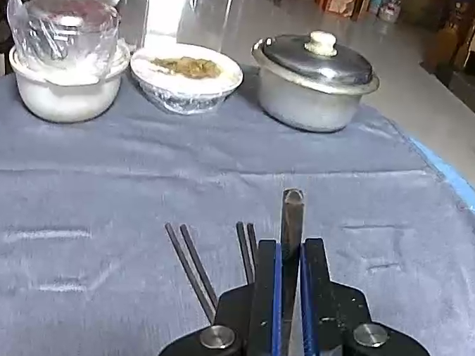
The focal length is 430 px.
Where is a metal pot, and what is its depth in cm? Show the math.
Position in the image: (313, 81)
Endpoints: (259, 89), (374, 75)
Span in pixels = sqrt((374 - 259)^2 + (89 - 75)^2) = 116 px
True span ≈ 19.4 cm
Depth = focal length * true span / span in pixels = 430 * 19.4 / 116 = 71.9 cm
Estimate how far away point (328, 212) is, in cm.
55.0
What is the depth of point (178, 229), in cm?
45.6
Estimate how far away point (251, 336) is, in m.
0.081
